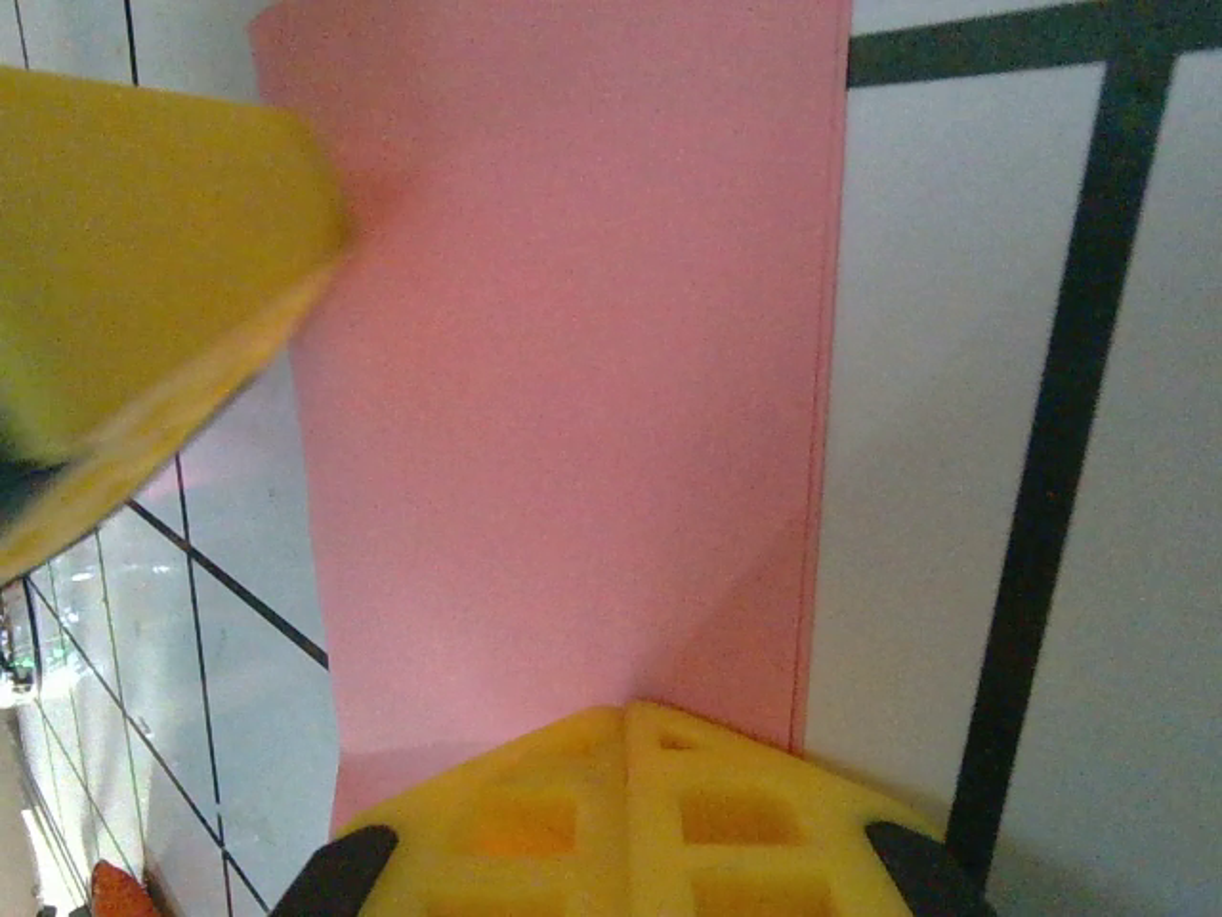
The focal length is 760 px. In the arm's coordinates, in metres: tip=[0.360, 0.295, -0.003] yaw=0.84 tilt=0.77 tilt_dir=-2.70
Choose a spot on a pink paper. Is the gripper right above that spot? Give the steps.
Pink paper: pixel (562, 358)
Where the gripper would land: (627, 745)
Gap right in the picture ≈ -0.005 m
Gap up in the picture ≈ 0.048 m
Picture right, in the arm's axes = (cos(yaw), sin(yaw)) = (cos(0.84), sin(0.84)) = (0.667, 0.745)
Picture up, in the arm's axes = (-sin(yaw), cos(yaw)) = (-0.745, 0.667)
Move = gap right × picture right + gap up × picture up = -0.005 × (0.667, 0.745) + 0.048 × (-0.745, 0.667) = (-0.039, 0.028) m
New position = tip + move = (0.360, 0.295) + (-0.039, 0.028) = (0.321, 0.323) m
Length of the move = √((-0.039)² + 0.028²) = 0.048 m
Lined up (within 0.02 m)? 0.048 ≥ 0.02, so no
